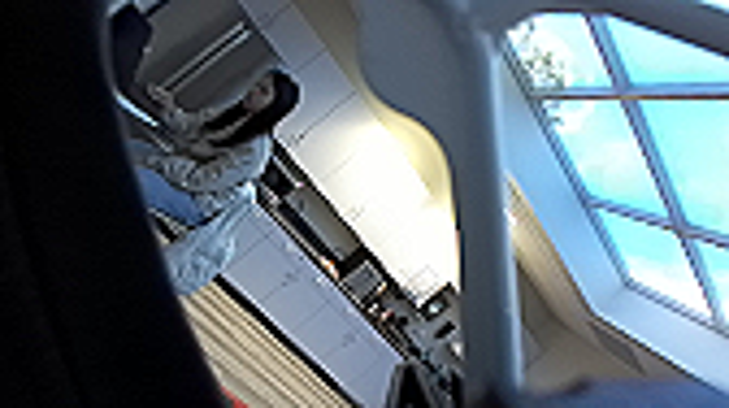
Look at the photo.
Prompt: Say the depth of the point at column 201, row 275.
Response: 206 centimeters.

